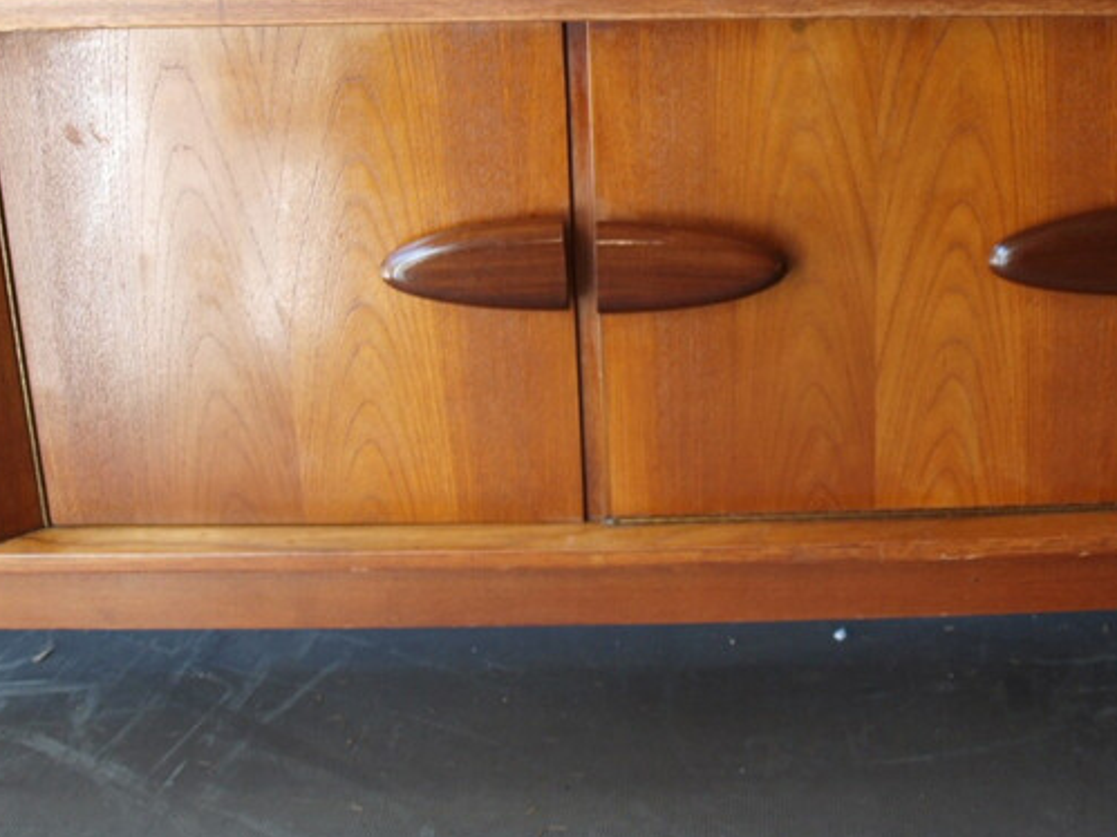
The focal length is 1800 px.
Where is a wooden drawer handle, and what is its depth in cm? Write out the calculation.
Location: (677, 267)
Edges: (594, 267), (786, 267)
Size in pixels = 786 - 594 = 192 px
Real size ≈ 14.6 cm
Distance from the camera = focal length × real size / size in pixels = 1800 × 14.6 / 192 = 136.9 cm
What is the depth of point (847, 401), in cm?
142.5
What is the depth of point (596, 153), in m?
1.365
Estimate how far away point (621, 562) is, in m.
1.440
